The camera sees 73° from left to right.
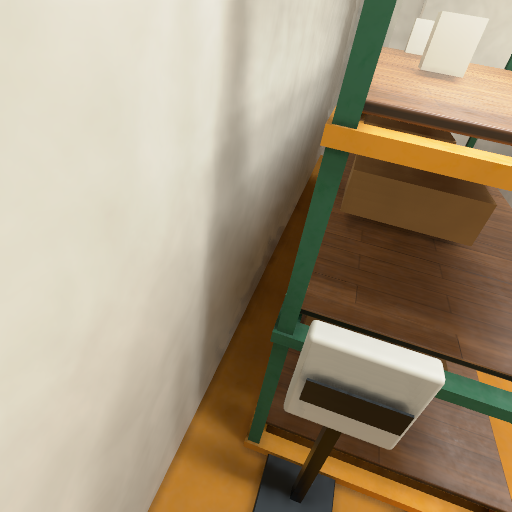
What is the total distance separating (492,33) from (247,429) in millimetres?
6147

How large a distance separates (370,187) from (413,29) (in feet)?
6.520

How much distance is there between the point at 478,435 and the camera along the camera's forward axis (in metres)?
2.168

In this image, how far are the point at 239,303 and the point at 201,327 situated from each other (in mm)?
886

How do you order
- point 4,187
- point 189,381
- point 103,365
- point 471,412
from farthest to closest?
point 471,412
point 189,381
point 103,365
point 4,187

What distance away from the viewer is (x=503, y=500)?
187.7 centimetres

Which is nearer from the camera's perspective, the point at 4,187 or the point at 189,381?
the point at 4,187

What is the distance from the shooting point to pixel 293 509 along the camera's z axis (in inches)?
70.05

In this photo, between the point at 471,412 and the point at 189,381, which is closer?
the point at 189,381

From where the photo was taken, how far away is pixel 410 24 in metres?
5.129

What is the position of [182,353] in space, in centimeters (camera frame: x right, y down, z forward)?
(-32.3, 42.9, 150.8)

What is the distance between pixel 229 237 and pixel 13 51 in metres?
1.307

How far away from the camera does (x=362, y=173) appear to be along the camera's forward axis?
201.5 centimetres

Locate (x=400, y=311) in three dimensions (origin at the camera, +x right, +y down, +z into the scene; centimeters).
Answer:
(65.9, 25.3, 156.4)

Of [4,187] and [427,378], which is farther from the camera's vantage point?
[427,378]

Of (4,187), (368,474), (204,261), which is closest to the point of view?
(4,187)

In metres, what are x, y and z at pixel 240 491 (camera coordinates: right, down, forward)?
(-0.084, 1.273, 1.854)

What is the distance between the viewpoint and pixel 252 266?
2.650 metres

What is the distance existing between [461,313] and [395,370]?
2.499 ft

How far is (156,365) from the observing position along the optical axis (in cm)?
123.6

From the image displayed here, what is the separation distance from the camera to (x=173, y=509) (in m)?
1.747

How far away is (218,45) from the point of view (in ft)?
3.169

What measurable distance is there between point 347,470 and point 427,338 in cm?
101.8
